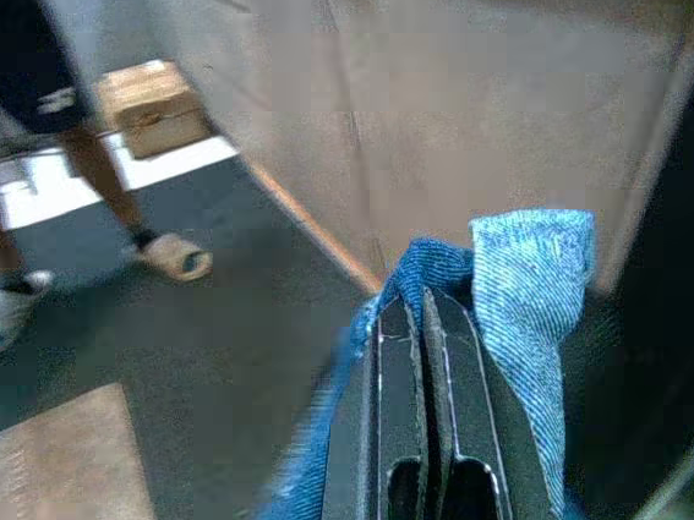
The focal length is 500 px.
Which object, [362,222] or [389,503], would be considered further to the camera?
[362,222]

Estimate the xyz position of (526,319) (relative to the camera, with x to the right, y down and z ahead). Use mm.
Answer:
(36, 12, 100)

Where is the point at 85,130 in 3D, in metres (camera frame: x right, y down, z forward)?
(-0.566, -0.281, 1.072)

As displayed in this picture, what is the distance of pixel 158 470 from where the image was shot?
35.88 inches

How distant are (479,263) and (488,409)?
0.04 m

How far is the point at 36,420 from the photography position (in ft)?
3.27

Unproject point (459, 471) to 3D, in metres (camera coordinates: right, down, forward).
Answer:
(0.016, 0.030, 0.070)

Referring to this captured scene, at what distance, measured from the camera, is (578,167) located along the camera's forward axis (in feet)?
1.74

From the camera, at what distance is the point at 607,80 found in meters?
0.46

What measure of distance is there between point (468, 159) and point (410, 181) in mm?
169

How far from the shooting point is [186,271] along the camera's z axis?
1.25 m

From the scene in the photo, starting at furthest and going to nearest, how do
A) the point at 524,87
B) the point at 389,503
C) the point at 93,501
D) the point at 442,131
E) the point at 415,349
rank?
the point at 93,501, the point at 442,131, the point at 524,87, the point at 415,349, the point at 389,503

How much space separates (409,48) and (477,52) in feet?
0.45

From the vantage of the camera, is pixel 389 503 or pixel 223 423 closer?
pixel 389 503

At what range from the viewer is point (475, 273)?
0.346 feet

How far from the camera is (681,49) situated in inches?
15.41

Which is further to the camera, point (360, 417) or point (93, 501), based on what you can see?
point (93, 501)

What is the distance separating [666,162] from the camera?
44.3 centimetres

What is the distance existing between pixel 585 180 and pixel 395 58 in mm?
343

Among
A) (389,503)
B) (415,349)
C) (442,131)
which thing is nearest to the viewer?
(389,503)

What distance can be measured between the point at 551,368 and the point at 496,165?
577 mm

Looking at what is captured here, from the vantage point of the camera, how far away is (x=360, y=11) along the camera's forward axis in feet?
2.44

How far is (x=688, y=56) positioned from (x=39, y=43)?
1009 mm
